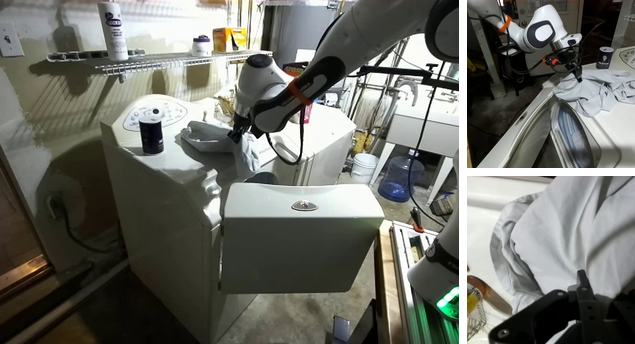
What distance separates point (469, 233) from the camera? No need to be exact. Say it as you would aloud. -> thirty-two centimetres
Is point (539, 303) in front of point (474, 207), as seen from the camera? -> yes
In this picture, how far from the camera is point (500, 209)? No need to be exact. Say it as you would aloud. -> twenty-seven centimetres
